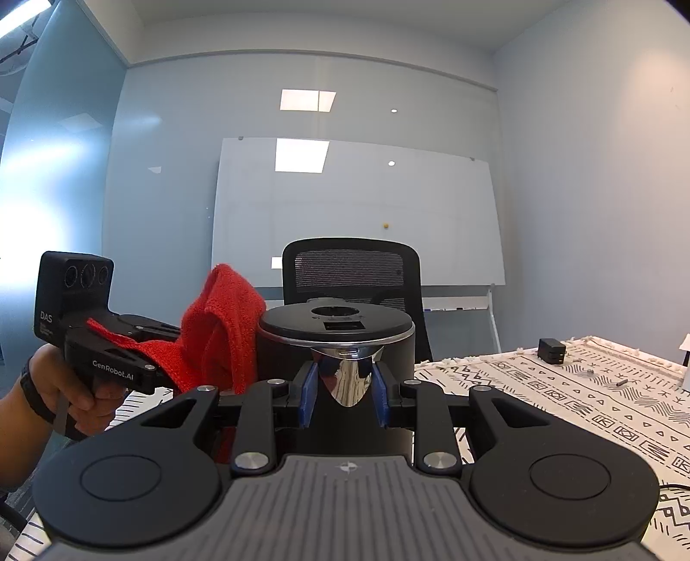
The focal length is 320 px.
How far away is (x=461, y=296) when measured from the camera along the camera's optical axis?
77.27 inches

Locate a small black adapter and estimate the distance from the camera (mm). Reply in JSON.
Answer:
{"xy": [551, 351], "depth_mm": 574}

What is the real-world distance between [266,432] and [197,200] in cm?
199.5

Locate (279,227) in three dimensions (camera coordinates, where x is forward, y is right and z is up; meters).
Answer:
(1.750, -0.399, 0.394)

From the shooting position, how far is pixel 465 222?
6.496 feet

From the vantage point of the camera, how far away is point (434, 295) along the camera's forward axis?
6.401ft

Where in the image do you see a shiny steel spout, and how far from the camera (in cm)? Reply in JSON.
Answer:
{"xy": [345, 380], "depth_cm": 13.5}

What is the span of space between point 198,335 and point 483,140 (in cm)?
249.2

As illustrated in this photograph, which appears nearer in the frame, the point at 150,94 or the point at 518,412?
the point at 518,412

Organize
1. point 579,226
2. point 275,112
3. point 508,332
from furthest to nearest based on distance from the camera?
point 508,332, point 275,112, point 579,226

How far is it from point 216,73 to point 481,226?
2.132 meters

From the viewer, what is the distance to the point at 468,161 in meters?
2.014

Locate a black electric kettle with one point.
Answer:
(337, 345)

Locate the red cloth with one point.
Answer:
(220, 328)

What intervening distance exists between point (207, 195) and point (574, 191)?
2230 mm

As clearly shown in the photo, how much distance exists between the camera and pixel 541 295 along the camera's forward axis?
1.861m

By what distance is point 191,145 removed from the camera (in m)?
1.703

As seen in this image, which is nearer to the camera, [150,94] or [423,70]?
[150,94]

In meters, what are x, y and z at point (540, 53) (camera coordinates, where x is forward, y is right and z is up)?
(1.489, 1.357, 1.748)

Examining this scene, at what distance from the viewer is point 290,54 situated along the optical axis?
1776 millimetres

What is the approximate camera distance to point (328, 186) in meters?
1.818

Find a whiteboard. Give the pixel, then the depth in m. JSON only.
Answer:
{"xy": [358, 216], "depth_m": 1.844}
